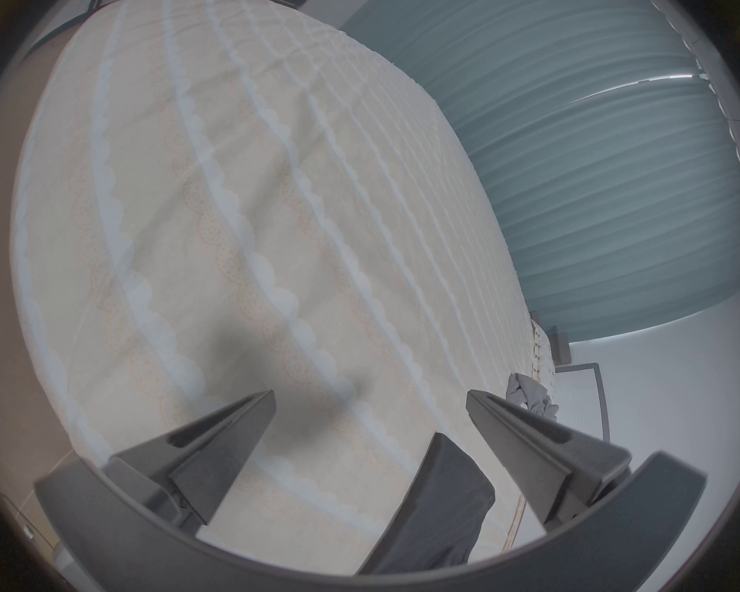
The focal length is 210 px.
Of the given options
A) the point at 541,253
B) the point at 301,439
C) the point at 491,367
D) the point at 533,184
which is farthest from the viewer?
the point at 541,253

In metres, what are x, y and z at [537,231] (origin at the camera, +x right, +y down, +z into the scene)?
(1.133, -0.435, 1.148)

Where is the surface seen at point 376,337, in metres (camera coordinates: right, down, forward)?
(0.006, 0.040, 0.196)

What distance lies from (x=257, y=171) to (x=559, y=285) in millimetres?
1824

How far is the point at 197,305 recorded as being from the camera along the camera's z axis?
10.1cm

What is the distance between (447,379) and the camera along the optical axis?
273 millimetres

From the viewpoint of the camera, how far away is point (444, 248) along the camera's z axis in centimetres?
35.0

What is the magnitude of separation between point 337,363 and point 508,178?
155.6 centimetres

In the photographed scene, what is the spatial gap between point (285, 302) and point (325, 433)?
10.3cm

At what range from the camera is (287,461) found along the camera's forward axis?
0.376 feet

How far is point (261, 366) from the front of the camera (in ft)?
0.399

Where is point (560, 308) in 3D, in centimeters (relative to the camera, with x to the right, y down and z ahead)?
(150.3, 9.9, 130.0)

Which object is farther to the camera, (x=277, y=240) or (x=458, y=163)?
(x=458, y=163)

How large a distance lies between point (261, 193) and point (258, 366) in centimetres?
12.8

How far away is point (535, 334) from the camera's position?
111.5 cm

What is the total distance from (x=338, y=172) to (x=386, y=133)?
19.3 centimetres

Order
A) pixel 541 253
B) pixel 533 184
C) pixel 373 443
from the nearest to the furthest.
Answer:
pixel 373 443, pixel 533 184, pixel 541 253

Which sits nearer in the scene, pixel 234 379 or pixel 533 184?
pixel 234 379

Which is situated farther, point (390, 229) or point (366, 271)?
point (390, 229)

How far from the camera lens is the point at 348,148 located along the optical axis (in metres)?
0.226

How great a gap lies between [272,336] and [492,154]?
5.227 ft

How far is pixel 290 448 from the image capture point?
0.119 m

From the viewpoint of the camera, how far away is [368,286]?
0.202m
